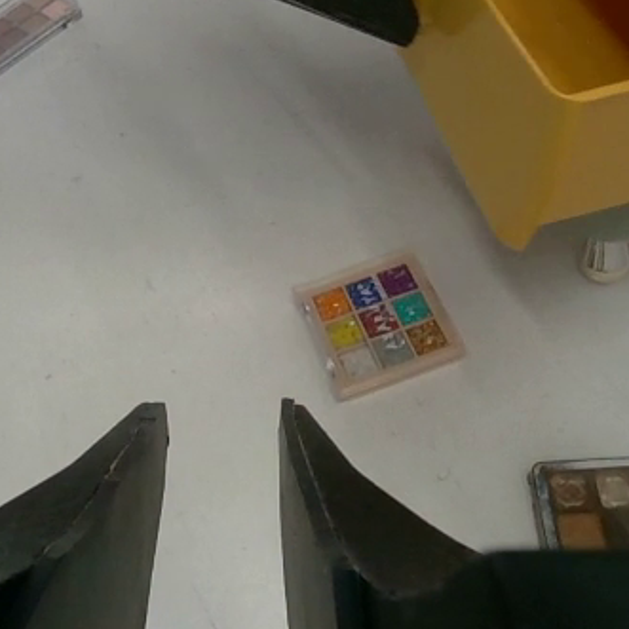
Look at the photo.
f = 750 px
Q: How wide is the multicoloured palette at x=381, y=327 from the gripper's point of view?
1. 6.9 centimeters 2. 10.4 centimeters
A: 1
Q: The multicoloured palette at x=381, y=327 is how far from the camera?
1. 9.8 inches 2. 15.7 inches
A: 2
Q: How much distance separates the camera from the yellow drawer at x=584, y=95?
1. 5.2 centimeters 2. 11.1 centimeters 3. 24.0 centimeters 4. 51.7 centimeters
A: 3
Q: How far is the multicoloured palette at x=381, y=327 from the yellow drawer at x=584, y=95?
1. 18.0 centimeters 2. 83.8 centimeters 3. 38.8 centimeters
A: 1
